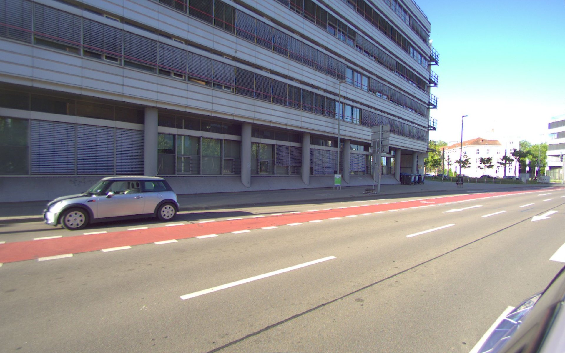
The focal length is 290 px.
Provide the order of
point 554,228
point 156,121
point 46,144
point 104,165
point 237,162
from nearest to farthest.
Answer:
point 554,228 → point 46,144 → point 104,165 → point 156,121 → point 237,162

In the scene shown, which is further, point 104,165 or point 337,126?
point 337,126

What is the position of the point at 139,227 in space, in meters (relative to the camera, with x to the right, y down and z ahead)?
(-3.88, 1.46, 8.16)

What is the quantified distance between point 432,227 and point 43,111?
15.0 metres

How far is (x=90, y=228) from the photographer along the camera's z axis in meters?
8.02

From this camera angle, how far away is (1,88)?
36.5ft

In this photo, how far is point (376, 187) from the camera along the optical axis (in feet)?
88.1

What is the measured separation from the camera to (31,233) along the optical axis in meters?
7.19

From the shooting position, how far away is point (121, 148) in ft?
45.4

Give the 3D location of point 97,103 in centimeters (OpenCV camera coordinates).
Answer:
(-823, -306, 1327)

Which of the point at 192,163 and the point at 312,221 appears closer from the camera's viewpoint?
the point at 312,221

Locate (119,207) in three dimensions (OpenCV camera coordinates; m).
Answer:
(-4.66, 0.97, 8.53)

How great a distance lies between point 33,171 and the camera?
38.4 feet

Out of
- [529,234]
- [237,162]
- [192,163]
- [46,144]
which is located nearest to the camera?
[529,234]

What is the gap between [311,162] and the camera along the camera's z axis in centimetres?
2403

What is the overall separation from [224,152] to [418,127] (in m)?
30.2

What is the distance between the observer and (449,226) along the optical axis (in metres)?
8.47

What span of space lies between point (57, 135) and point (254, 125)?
35.4 ft

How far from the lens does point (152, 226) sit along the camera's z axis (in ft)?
27.2

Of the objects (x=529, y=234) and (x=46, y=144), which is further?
(x=46, y=144)

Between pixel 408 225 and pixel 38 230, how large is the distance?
33.2 feet

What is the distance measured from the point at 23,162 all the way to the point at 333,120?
19.5m

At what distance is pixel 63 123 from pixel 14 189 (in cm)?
304
